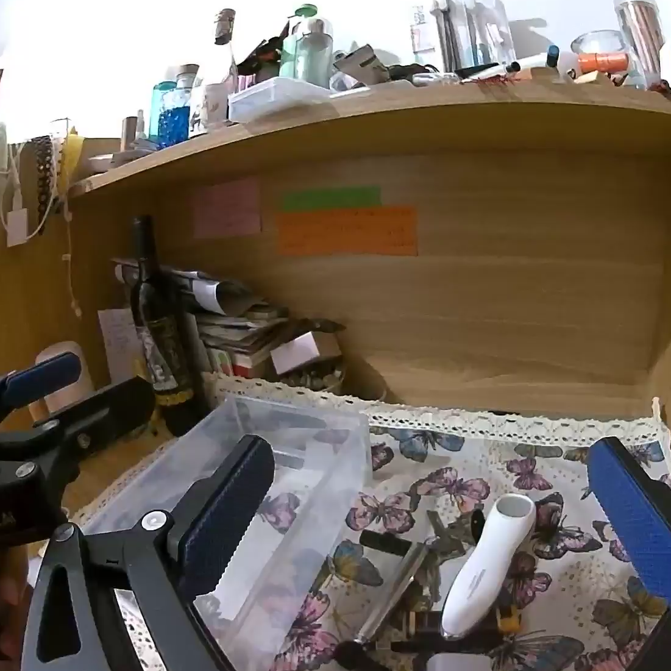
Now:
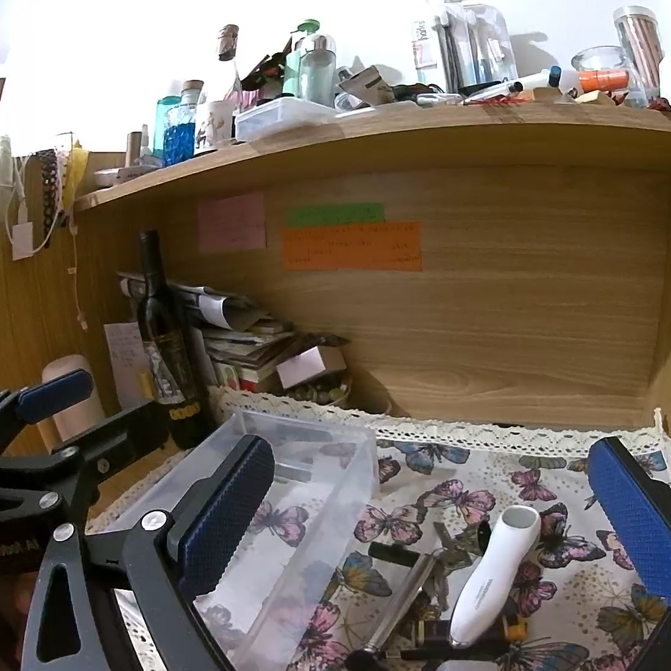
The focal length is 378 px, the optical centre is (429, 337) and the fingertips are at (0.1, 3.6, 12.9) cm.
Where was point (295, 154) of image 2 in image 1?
[289, 135]
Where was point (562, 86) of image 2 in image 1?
[560, 67]
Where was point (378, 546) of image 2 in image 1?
[370, 534]
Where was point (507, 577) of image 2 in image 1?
[501, 567]
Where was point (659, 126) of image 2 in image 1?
[659, 108]
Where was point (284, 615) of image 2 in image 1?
[274, 604]
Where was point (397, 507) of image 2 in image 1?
[389, 495]
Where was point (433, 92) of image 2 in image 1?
[429, 72]
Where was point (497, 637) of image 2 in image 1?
[490, 629]
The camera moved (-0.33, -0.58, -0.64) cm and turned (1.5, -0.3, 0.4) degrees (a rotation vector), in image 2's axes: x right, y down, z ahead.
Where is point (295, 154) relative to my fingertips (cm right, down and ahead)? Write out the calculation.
Match in image 1: (289, 135)
Lens distortion: too large to triangulate
Depth ≈ 27.6 cm
Right of the camera ≈ -11.2 cm
Down from the camera ≈ -15.4 cm
Offset = (right, down, depth) - fingertips = (-11.2, -15.4, 27.6) - (0.1, 3.6, 12.9) = (-11.3, -19.0, 14.7) cm
Between the fingers? no
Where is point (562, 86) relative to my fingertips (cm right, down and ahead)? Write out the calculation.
Match in image 1: (560, 67)
Lens distortion: too large to triangulate
Depth ≈ 20.7 cm
Right of the camera ≈ 9.2 cm
Down from the camera ≈ -17.4 cm
Offset = (right, down, depth) - fingertips = (9.2, -17.4, 20.7) - (0.1, 3.6, 12.9) = (9.1, -21.0, 7.8) cm
Between the fingers? no
